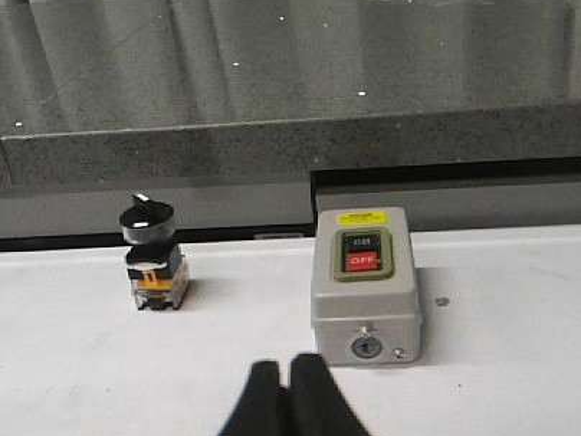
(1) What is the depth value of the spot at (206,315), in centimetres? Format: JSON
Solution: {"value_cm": 46}
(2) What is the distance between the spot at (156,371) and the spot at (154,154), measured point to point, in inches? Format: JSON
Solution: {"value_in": 7}
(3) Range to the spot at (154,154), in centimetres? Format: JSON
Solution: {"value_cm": 51}
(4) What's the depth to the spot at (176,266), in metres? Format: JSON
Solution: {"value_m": 0.46}
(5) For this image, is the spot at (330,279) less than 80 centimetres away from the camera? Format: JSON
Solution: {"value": true}
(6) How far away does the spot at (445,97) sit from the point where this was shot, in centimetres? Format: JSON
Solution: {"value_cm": 50}
